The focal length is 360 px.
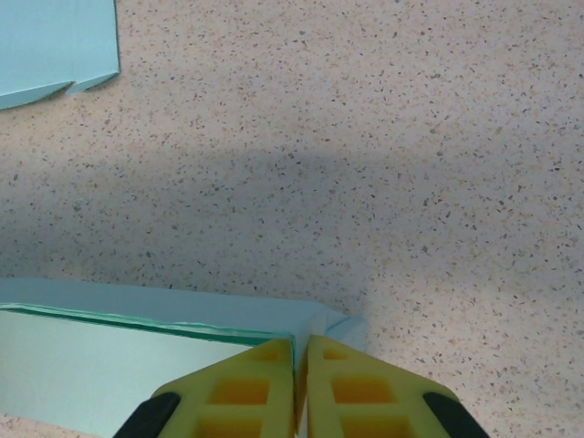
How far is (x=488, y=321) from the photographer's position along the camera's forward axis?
216 mm

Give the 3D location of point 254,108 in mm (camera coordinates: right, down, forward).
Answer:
(-30, -87, 271)

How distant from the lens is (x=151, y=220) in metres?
0.259

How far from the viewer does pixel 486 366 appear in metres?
0.210

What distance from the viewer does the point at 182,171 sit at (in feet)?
0.872

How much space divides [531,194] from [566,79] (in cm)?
9.0

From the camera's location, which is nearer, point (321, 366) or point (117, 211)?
point (321, 366)

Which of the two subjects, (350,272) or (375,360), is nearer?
(375,360)

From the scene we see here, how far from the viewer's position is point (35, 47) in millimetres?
310

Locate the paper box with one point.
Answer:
(109, 357)

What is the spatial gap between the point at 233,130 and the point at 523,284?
0.728ft

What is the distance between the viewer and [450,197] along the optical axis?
0.776 feet

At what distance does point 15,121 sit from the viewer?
29.6cm

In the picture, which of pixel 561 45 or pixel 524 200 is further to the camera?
pixel 561 45

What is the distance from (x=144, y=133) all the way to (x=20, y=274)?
5.47 inches

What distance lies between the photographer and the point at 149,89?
28.7cm

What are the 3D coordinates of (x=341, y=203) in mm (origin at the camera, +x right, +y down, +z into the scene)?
(33, -13, 245)

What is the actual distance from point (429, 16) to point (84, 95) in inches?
11.19
